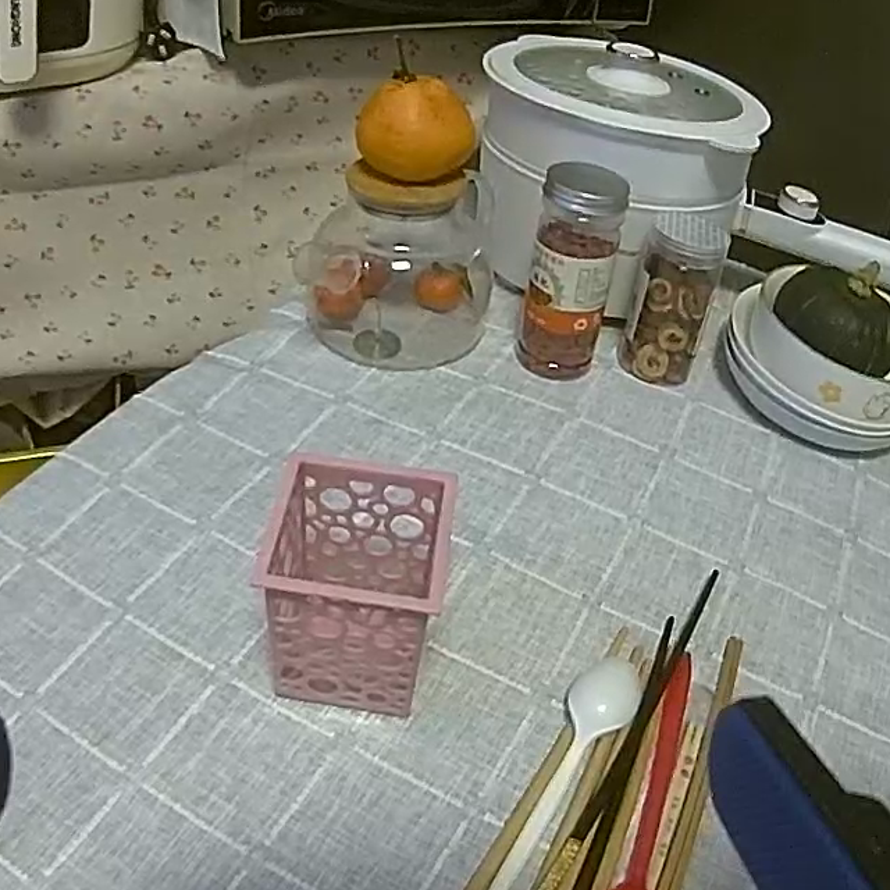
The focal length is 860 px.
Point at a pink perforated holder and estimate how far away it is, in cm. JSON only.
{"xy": [359, 625], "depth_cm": 35.3}
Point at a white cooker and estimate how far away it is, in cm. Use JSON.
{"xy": [675, 128], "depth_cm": 53.4}
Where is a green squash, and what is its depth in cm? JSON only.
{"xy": [837, 310], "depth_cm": 51.8}
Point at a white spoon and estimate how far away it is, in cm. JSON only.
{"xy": [605, 694], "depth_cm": 40.0}
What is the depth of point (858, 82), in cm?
73.2
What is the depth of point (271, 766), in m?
0.38
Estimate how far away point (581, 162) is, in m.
0.56
